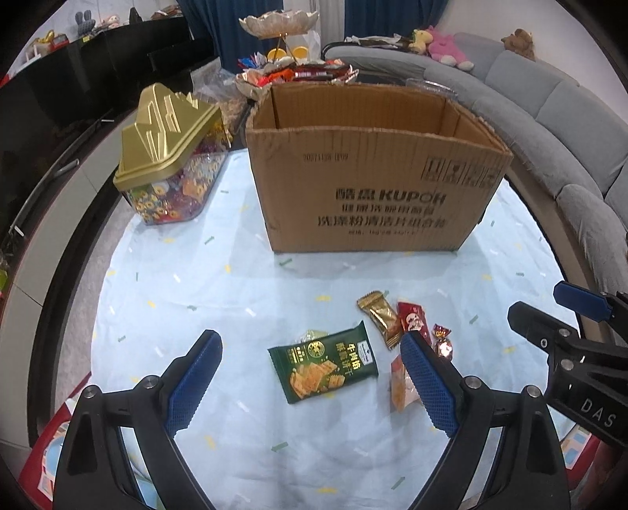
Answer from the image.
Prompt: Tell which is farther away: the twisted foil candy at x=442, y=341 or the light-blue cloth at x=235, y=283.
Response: The light-blue cloth

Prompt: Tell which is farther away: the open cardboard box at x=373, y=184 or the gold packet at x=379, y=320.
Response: The gold packet

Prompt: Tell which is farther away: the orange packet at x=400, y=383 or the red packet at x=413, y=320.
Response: The red packet

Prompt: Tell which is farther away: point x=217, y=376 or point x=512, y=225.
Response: Point x=512, y=225

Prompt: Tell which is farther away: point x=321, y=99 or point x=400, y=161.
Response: Point x=321, y=99

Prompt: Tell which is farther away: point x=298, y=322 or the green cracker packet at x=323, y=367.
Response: Point x=298, y=322

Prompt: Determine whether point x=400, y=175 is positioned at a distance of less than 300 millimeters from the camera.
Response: Yes

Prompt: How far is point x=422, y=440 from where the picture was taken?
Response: 160 millimeters

